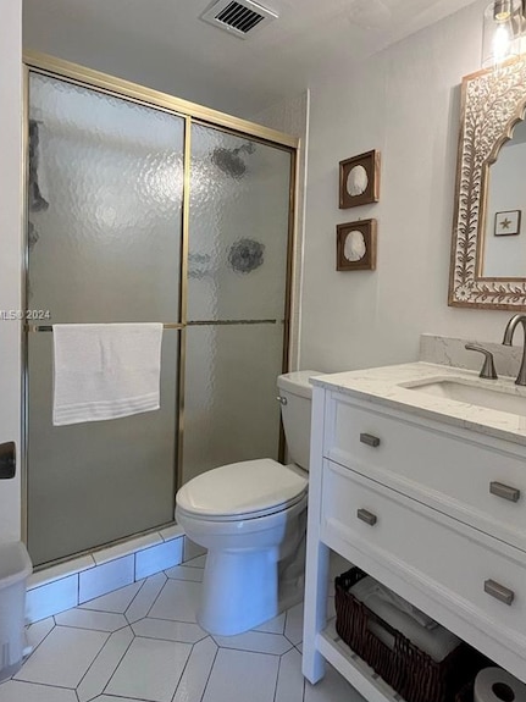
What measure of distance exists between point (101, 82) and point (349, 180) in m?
1.05

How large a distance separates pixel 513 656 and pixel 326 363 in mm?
1290

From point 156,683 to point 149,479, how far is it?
733 mm

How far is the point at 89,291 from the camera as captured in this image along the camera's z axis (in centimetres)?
163

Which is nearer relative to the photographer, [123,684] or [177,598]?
[123,684]

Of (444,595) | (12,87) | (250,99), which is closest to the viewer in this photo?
(444,595)

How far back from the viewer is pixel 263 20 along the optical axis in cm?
146

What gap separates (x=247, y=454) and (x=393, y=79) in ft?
5.99

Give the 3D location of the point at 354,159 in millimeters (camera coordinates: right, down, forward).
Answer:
(402, -841, 1730)

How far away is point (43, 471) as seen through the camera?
1.64 meters

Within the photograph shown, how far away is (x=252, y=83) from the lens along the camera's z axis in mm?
1968

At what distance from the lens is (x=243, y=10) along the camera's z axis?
4.64ft

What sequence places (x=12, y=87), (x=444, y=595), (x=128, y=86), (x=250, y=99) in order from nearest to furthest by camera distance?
(x=444, y=595)
(x=12, y=87)
(x=128, y=86)
(x=250, y=99)

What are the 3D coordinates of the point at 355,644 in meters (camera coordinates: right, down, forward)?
(0.27, 0.82, 1.24)

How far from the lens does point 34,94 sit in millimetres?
1416

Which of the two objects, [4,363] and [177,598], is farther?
[177,598]

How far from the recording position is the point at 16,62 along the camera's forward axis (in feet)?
4.24

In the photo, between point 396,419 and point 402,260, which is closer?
point 396,419

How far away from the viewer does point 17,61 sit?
4.25 ft

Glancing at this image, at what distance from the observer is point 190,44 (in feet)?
5.40

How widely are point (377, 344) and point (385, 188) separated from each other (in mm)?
646

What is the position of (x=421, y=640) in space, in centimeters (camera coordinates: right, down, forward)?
(42, 74, 114)

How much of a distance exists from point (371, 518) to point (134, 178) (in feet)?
4.91
